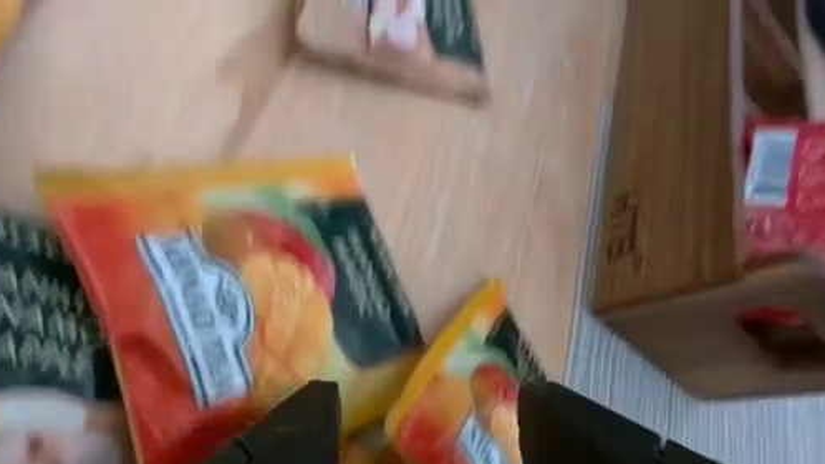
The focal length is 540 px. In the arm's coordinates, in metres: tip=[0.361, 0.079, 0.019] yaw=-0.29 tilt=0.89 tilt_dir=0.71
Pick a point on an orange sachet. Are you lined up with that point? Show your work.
Orange sachet: at (466, 439)
Where the gripper would land if lowered vertically: (373, 407)
Offset right in the picture ≈ 0.022 m
Offset up in the picture ≈ -0.007 m
Picture right, in the arm's axes = (cos(yaw), sin(yaw)) = (cos(-0.29), sin(-0.29)) = (0.958, -0.286)
Picture up, in the arm's axes = (-sin(yaw), cos(yaw)) = (0.286, 0.958)
Move = offset right × picture right + offset up × picture up = 0.022 × (0.958, -0.286) + (-0.007) × (0.286, 0.958) = (0.019, -0.013) m
New position = tip + move = (0.361, 0.079) + (0.019, -0.013) = (0.380, 0.066) m
Length of the move = √(0.019² + (-0.013)²) = 0.023 m
Lined up (within 0.02 m)? 0.023 ≥ 0.02, so no
